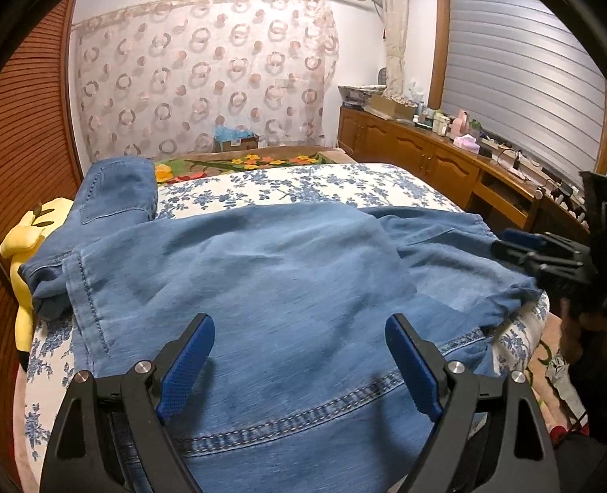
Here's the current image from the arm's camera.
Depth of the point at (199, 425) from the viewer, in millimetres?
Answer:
Depth: 82 millimeters.
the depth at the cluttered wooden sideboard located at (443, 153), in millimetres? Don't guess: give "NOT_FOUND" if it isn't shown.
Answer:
Depth: 1191 millimeters.
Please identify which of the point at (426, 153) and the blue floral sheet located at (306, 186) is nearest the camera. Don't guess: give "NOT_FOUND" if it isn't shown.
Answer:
Pretty sure it's the blue floral sheet located at (306, 186).
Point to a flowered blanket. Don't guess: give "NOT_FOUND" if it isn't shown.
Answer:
(247, 161)
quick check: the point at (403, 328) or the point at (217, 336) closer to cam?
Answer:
The point at (403, 328).
